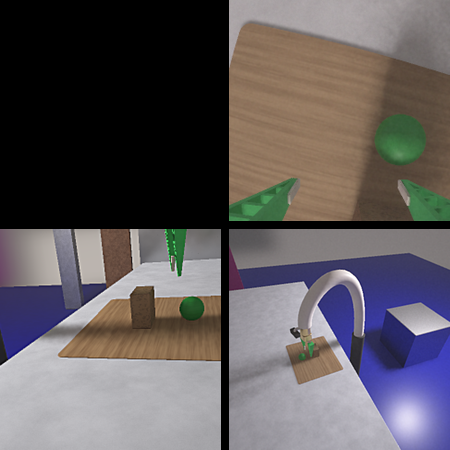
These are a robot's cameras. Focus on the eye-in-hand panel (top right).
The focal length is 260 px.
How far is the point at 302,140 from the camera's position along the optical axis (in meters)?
0.236

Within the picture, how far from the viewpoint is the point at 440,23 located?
0.757ft

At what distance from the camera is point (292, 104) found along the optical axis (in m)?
0.235

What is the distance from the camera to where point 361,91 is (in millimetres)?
233

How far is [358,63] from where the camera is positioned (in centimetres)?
23.2

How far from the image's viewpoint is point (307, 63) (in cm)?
23.2

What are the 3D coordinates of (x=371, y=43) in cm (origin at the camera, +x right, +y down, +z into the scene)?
(2.9, -6.1, 23.3)

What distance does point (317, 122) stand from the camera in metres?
0.235

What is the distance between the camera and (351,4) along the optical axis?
0.757 ft

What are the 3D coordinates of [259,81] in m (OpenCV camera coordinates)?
(-0.074, -0.026, 0.234)

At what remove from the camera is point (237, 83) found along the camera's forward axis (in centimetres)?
23.4
